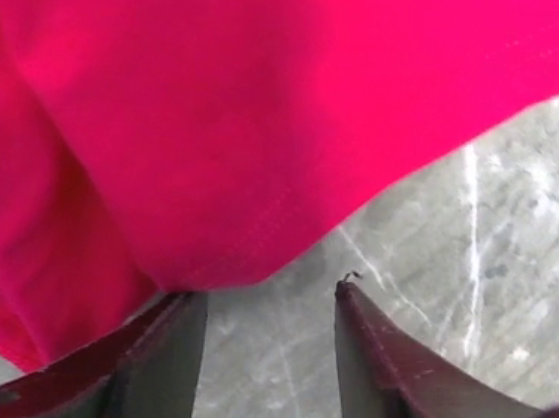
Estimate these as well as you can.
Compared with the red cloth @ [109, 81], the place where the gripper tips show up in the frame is lower.
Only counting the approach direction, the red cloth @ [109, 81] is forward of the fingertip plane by 1.0 cm.
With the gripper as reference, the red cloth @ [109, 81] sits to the left.
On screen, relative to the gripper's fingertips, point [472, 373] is lower.
